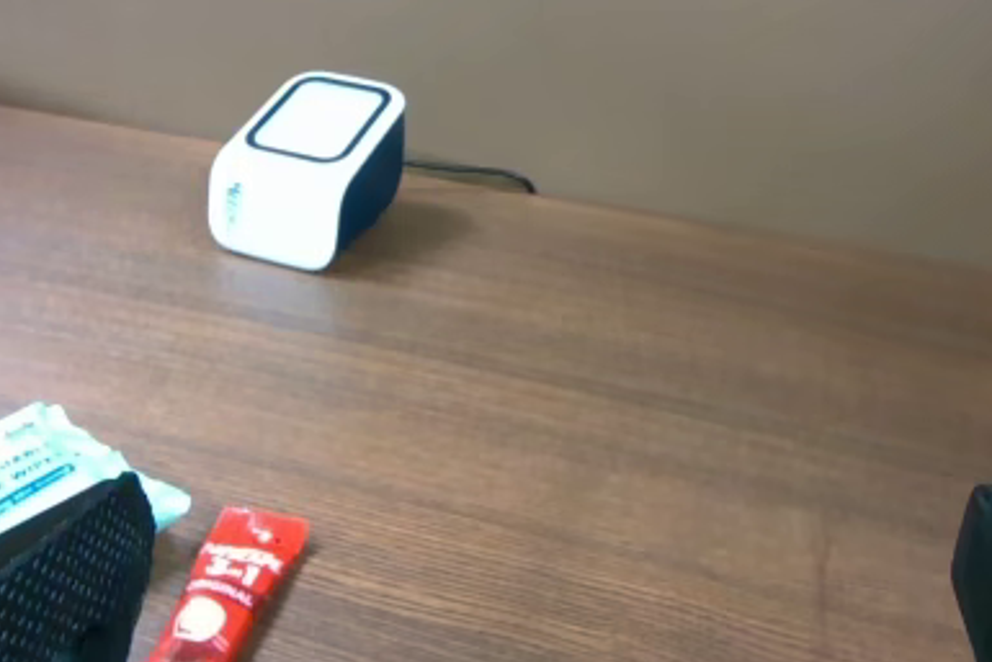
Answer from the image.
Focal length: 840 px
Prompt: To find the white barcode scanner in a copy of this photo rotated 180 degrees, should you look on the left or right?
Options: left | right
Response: right

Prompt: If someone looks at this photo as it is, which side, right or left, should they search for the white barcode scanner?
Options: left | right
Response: left

